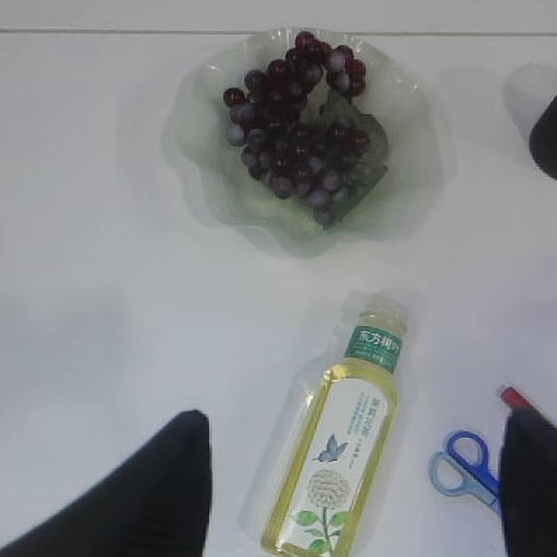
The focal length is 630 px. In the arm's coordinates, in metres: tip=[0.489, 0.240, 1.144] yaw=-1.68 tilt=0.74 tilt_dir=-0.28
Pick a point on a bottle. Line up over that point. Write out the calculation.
Bottle: at (321, 501)
Spot straight below the gripper: (275, 503)
Gap right in the picture: about 0.030 m
Gap up in the picture: about 0.001 m
Picture right, in the arm's axes = (cos(yaw), sin(yaw)) = (cos(-1.68), sin(-1.68)) = (-0.109, -0.994)
Picture up, in the arm's axes = (-sin(yaw), cos(yaw)) = (0.994, -0.109)
Move = gap right * picture right + gap up * picture up = 0.030 * (-0.109, -0.994) + 0.001 * (0.994, -0.109) = (-0.002, -0.030) m
Goal = tip + move = (0.489, 0.240) + (-0.002, -0.030) = (0.487, 0.210) m
Length of the move = sqrt((-0.002)^2 + (-0.030)^2) = 0.030 m
Lined up already (within 0.02 m)? 0.030 >= 0.02, so no
